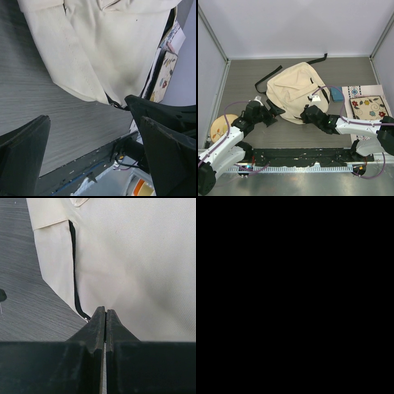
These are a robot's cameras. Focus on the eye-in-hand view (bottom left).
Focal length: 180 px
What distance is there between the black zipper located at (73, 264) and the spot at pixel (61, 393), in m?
0.212 m.
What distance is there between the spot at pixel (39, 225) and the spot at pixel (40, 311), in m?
0.127 m.
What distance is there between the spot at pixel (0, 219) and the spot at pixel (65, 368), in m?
0.381 m.
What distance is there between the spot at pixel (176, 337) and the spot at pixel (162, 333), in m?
0.015 m.
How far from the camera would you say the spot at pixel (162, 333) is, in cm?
19.2 cm.
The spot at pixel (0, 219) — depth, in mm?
334 mm.
